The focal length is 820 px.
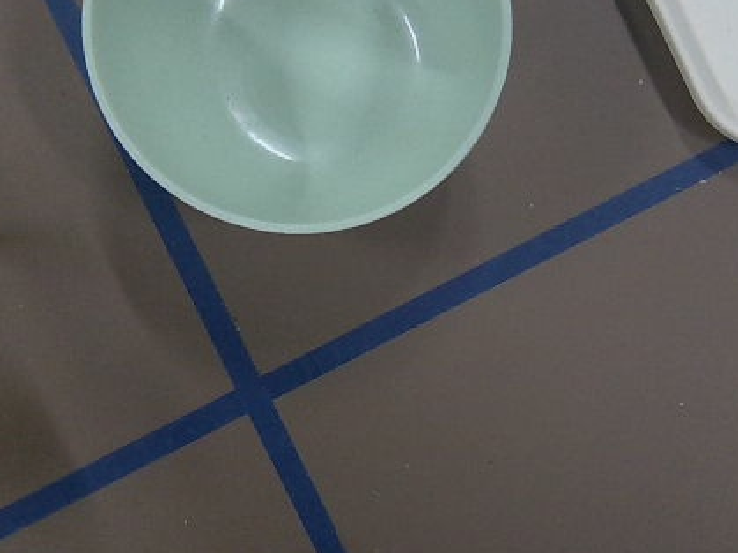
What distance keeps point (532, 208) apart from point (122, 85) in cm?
15.2

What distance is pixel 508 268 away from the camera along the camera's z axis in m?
0.31

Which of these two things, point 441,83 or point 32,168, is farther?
point 32,168

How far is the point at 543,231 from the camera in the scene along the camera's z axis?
0.31 meters

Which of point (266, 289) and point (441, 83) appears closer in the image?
point (441, 83)

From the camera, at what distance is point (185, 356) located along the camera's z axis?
30.9 cm

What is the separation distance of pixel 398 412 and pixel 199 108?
0.13 m

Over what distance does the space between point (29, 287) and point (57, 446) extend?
0.06m

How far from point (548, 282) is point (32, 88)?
20.7 cm

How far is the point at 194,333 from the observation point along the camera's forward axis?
309 mm

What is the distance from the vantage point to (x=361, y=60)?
29.7 cm

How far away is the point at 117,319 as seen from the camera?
30.9 centimetres

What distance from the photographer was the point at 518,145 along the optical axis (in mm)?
309

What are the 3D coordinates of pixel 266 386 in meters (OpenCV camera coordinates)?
(-0.038, 0.041, 0.308)

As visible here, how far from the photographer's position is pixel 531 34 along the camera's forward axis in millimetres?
310

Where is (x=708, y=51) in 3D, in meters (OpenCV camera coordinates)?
(0.131, -0.087, 0.305)

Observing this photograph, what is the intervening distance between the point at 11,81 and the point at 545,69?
7.91 inches

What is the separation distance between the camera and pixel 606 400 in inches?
12.11

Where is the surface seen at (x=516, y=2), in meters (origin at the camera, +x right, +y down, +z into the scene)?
(0.057, -0.106, 0.310)

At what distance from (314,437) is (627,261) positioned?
0.448 ft
